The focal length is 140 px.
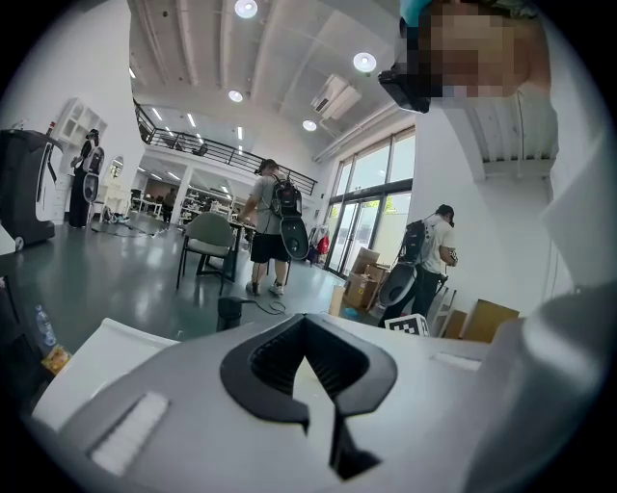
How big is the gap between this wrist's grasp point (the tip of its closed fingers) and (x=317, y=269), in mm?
4485

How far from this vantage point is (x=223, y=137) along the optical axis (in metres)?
5.942

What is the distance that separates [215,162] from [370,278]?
6.271 m

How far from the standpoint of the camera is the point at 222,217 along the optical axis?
1156 mm

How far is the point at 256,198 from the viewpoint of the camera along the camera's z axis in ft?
5.048

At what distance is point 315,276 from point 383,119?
5020 mm

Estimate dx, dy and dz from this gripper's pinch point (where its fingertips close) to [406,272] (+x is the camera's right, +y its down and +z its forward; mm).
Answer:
(974, 224, 1099)

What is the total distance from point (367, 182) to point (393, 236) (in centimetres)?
202.7

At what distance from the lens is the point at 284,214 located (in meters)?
1.542

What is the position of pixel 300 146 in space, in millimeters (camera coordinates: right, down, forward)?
(-148, -4436, 5965)

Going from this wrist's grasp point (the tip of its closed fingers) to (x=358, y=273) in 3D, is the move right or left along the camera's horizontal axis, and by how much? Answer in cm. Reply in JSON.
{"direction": "right", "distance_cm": 98.1}

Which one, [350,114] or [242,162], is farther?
[242,162]

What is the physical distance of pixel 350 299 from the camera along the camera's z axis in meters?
2.293

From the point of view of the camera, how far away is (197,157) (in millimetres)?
4302

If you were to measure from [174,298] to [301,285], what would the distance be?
1905 mm

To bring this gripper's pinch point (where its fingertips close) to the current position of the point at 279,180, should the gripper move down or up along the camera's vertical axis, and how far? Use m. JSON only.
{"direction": "up", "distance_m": 0.759}

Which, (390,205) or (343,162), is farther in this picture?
(343,162)

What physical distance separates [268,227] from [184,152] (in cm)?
586.3

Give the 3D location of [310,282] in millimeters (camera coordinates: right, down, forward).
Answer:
(147, 800, 2873)

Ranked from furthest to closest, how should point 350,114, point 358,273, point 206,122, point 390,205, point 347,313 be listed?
point 206,122
point 350,114
point 390,205
point 358,273
point 347,313

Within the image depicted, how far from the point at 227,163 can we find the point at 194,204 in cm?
208.3

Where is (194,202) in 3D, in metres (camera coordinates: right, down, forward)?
(-4.276, -1.590, 4.810)

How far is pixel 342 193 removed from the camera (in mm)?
5155

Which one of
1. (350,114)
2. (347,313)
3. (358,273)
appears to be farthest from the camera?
(350,114)

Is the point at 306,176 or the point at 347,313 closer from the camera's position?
the point at 347,313

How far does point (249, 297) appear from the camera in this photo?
1.523 meters

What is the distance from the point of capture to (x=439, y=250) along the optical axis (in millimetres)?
1061
